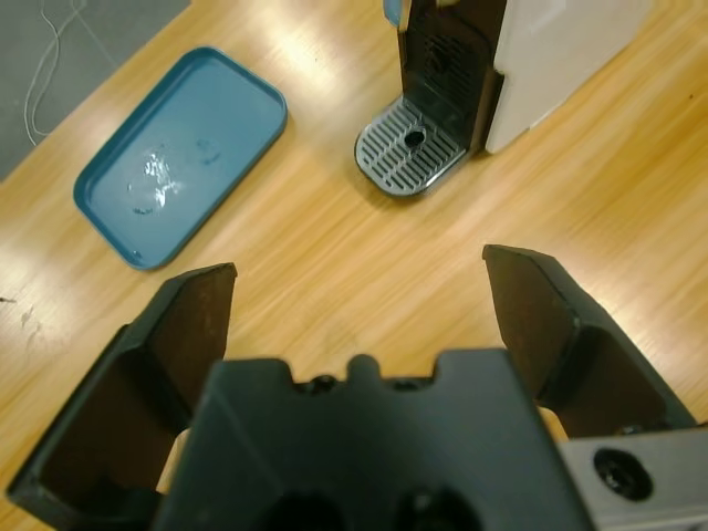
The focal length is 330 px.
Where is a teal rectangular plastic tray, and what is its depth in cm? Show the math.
Pixel: (178, 149)
Edge pixels: (106, 238), (250, 72)
Size in pixels = √((250 - 106)² + (238 - 72)²) = 220 px
True size ≈ 23.9 cm
Distance = focal length · true size / size in pixels = 330 · 23.9 / 220 = 35.8 cm
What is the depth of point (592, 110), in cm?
29.0
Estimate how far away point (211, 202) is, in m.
0.33
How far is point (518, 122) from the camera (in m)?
0.27
